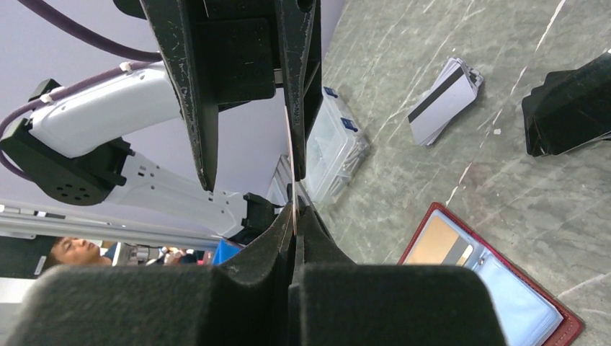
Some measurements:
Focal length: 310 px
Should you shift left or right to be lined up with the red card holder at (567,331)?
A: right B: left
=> A
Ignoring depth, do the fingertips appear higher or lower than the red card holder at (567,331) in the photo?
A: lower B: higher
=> B
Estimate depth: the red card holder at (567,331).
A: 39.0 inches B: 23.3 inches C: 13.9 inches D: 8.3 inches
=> D
